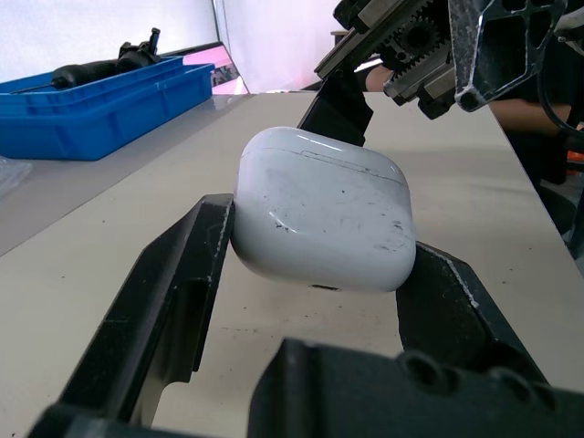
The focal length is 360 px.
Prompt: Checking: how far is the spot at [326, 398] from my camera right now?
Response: About 4.9 centimetres

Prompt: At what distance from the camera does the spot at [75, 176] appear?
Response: About 40.6 centimetres

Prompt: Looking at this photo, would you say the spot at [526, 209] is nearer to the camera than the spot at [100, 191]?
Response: Yep

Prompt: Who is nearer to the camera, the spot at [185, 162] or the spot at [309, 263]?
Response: The spot at [309, 263]

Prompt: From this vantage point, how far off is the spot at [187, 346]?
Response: About 6.7 centimetres

